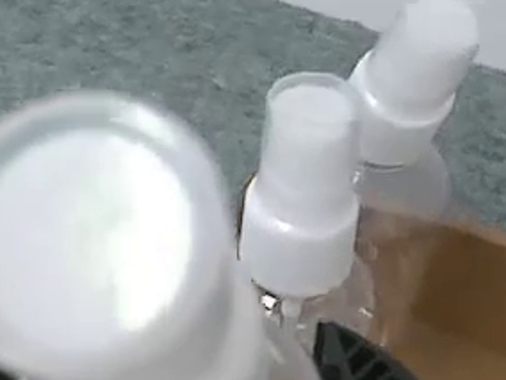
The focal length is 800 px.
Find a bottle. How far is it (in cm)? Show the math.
Location: (301, 202)
Edges: (242, 217), (359, 205)
Span in the image = sqrt((359 - 242)^2 + (217 - 205)^2) = 118 px
Real span: about 2.4 cm
Depth = focal length * real span / span in the image = 800 * 2.4 / 118 = 16.3 cm
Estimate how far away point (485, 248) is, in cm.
24.8
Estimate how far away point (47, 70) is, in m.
0.387
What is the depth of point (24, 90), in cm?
37.7
